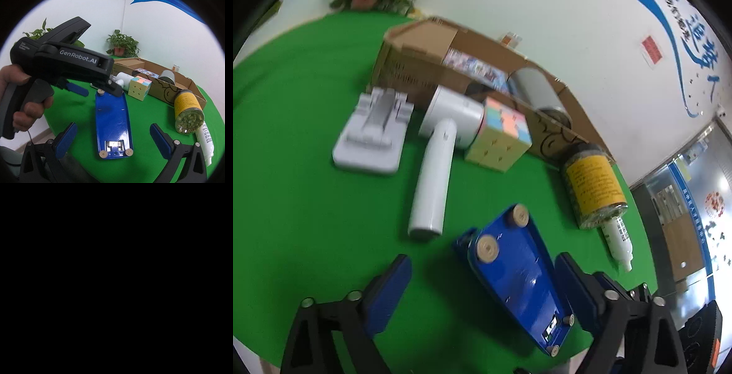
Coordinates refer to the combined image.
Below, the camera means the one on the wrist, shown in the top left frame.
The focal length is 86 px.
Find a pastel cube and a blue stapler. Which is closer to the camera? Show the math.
Pastel cube: pixel (139, 88), depth ≈ 24.8 cm
Blue stapler: pixel (113, 124), depth ≈ 14.4 cm
Comparison: 14.4 < 24.8
Answer: blue stapler
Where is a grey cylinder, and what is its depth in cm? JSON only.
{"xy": [168, 76], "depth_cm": 25.2}
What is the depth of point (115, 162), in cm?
11.3
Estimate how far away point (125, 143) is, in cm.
12.2
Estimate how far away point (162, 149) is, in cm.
6.7
